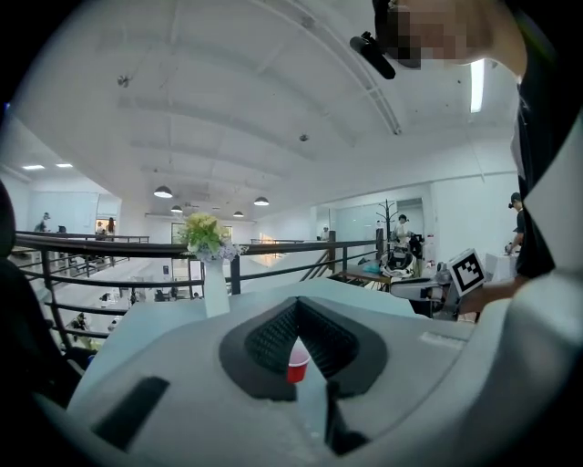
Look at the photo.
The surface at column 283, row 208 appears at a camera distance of 5.57 m.
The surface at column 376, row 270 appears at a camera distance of 1.20 m.
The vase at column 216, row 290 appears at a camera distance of 0.44 m.
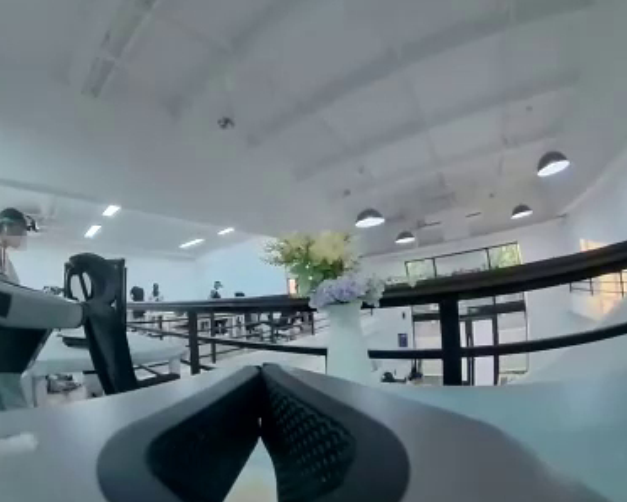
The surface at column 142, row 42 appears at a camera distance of 1.74 m.
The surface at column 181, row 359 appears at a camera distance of 1.34 m.
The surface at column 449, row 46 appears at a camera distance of 2.54 m.
